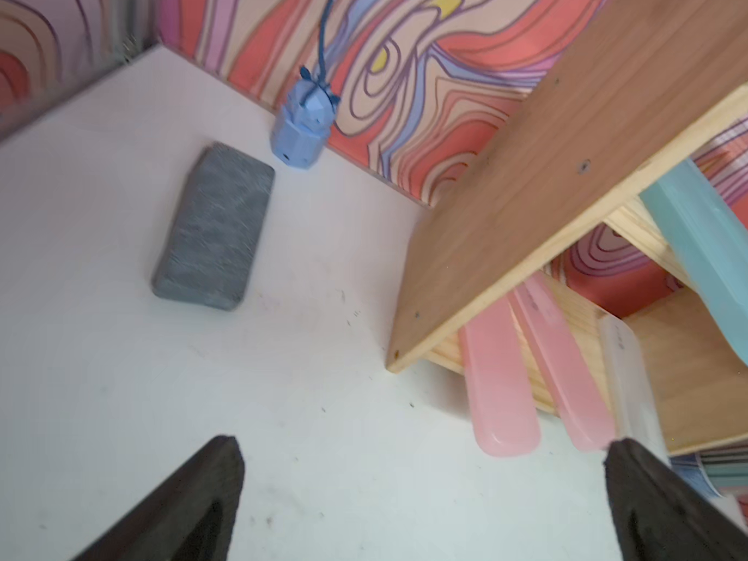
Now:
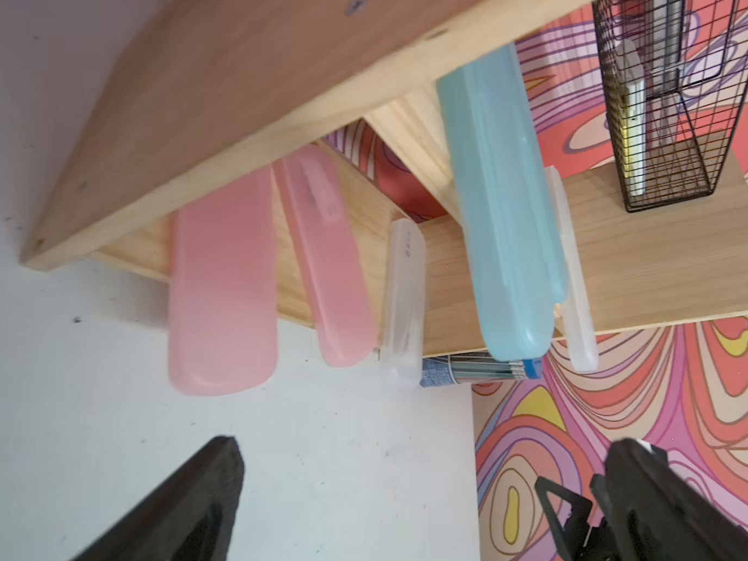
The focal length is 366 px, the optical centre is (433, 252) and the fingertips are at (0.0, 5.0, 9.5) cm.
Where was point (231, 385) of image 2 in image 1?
[515, 448]
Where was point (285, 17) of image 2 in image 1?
[534, 187]
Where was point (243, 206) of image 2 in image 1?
[497, 315]
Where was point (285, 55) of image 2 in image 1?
[544, 205]
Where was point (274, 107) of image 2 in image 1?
[547, 231]
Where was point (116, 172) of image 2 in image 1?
[442, 298]
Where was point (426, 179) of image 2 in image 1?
[649, 250]
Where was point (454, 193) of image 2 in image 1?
[672, 254]
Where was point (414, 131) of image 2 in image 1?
[636, 221]
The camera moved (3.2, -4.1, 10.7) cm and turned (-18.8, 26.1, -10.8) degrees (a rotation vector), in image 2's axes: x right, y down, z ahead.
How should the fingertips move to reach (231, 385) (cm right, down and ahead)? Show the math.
Same point in image 1: (515, 448)
Lens distortion: small
Without the rotation = (515, 448) rotated by (18.8, -26.1, 10.8) degrees = (321, 309)
Shift in x = 321 - 231 = 90 px
Pixels from centre = 321 - 433 = -112 px
Depth = (focal length * move right - pixels from centre * move ahead) / shift = (366 * 3.2 - (-112) * 10.7) / 90 = (1171.2 - (-1198.4)) / 90 = 2369.6 / 90 = 26.3 cm
Right of the camera ~ -14.5 cm
Down from the camera ~ 9.0 cm
Offset = (right, down, depth) - fingertips = (-14.5, 9.0, 26.3) - (0.0, 5.0, 9.5) = (-14.5, 4.0, 16.8) cm
Is that point where the fingertips would close? no
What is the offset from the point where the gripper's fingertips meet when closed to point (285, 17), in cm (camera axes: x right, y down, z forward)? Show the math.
Same point in image 1: (534, 187)
Lens distortion: small
Without the rotation = (534, 187) rotated by (18.8, -26.1, 10.8) degrees = (389, 59)
Shift in x = 389 - 285 = 104 px
Pixels from centre = 389 - 433 = -44 px
Depth = (focal length * move right - pixels from centre * move ahead) / shift = (366 * 3.2 - (-44) * 10.7) / 104 = (1171.2 - (-470.8)) / 104 = 1642 / 104 = 15.8 cm
Right of the camera ~ -6.4 cm
Down from the camera ~ -9.5 cm
Offset = (right, down, depth) - fingertips = (-6.4, -9.5, 15.8) - (0.0, 5.0, 9.5) = (-6.4, -14.5, 6.3) cm
Is that point where the fingertips would close? no
